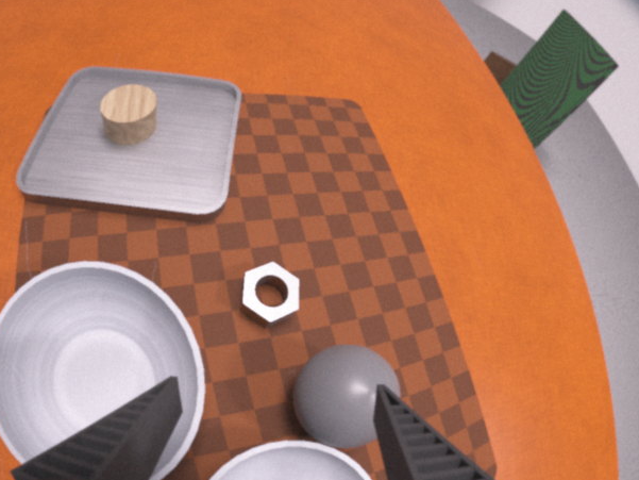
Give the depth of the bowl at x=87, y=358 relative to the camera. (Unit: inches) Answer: About 6.2 in.
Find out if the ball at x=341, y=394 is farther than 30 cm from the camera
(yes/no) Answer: no
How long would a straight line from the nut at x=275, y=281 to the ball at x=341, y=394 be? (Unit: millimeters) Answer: About 86 mm, straight-line.
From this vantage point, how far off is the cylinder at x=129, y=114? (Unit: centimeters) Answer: 21.4 cm.
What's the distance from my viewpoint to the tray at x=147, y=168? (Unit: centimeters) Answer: Depth: 22.6 cm.
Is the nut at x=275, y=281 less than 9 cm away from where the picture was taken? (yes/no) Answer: no
